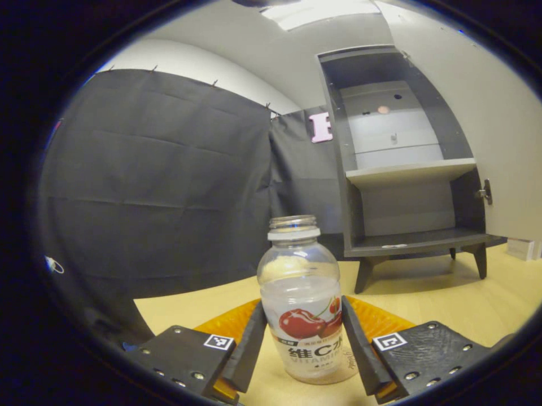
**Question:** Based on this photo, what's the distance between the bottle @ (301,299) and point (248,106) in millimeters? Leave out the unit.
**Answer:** 933

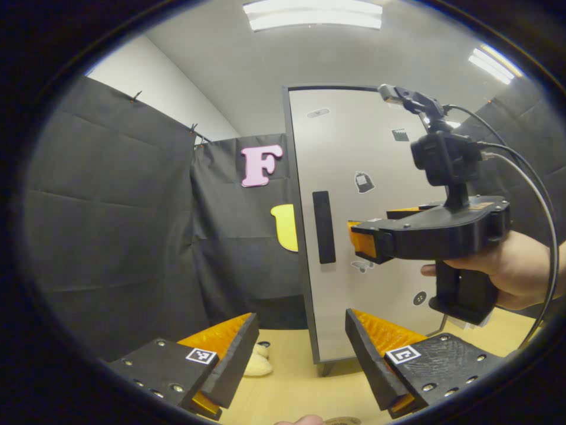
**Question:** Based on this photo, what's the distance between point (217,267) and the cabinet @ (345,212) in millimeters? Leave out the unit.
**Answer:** 936

